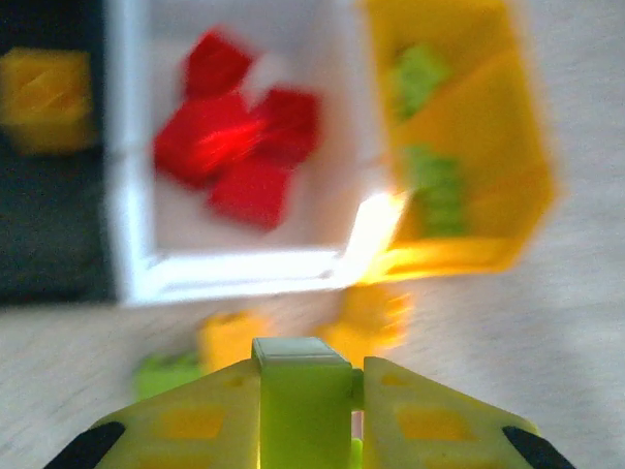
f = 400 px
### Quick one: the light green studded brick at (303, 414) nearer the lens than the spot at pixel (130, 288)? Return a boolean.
true

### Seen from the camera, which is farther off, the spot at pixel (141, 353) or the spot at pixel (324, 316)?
the spot at pixel (324, 316)

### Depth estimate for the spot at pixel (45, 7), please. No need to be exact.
approx. 22 cm

